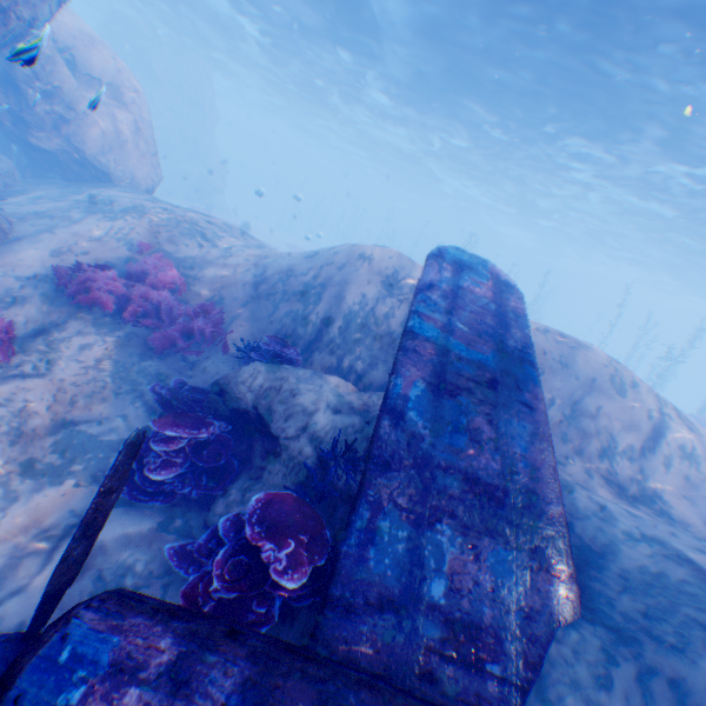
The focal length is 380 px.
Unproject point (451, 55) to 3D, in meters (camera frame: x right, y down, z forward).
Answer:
(4.70, -14.18, 17.95)

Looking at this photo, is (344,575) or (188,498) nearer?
(344,575)

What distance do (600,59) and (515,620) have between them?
61.3 feet

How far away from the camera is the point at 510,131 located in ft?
76.0

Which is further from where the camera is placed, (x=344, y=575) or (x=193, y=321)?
(x=193, y=321)

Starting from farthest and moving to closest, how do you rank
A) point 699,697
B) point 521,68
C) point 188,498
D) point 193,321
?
point 521,68 → point 193,321 → point 188,498 → point 699,697

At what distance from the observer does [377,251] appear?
9.41m

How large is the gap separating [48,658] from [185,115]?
45.5 metres

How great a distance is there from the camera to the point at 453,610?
3.59 m

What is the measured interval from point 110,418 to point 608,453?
27.6ft

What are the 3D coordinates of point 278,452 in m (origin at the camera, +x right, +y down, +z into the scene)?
(-1.03, 1.38, 5.20)

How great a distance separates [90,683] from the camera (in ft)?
6.74

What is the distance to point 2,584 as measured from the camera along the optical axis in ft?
11.5

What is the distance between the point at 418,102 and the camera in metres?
24.9

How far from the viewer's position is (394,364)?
499 cm

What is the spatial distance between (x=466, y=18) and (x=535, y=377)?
16.7 m

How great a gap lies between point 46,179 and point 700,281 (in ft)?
173

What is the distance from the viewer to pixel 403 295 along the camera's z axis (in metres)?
8.61

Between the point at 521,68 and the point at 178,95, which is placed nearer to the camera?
the point at 521,68

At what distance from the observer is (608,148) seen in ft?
66.0

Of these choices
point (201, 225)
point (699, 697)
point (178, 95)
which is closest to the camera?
point (699, 697)

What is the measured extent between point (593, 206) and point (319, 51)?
2337 cm

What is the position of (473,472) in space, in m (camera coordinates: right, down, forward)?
(1.40, 1.39, 4.38)
